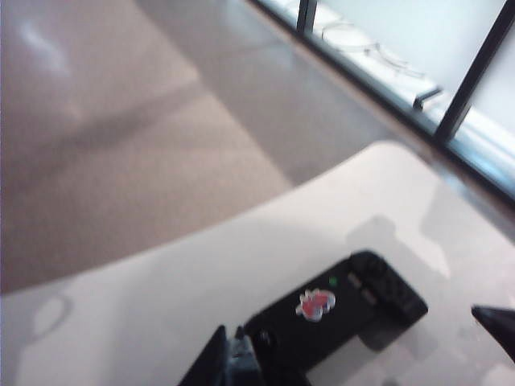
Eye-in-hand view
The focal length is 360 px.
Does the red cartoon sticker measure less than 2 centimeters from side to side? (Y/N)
N
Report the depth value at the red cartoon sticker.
44.3 centimeters, roughly.
